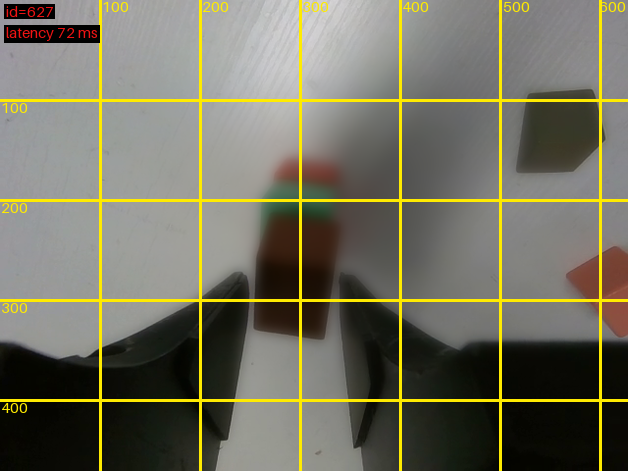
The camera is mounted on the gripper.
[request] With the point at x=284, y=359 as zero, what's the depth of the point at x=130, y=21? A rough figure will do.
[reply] -81 millimeters
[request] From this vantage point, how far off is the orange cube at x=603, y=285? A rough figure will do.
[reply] 198 millimeters
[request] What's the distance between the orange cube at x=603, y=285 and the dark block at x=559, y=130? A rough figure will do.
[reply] 86 millimeters
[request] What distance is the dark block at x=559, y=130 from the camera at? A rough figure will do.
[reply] 176 millimeters
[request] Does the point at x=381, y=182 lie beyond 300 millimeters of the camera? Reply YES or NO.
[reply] NO
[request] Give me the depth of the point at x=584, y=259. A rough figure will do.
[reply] 217 millimeters
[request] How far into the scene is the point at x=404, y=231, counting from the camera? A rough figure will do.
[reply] 223 millimeters
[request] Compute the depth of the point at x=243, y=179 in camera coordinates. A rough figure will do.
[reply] 221 millimeters
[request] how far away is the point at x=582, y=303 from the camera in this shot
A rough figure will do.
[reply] 228 millimeters
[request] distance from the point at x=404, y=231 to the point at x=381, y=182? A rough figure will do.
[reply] 33 millimeters
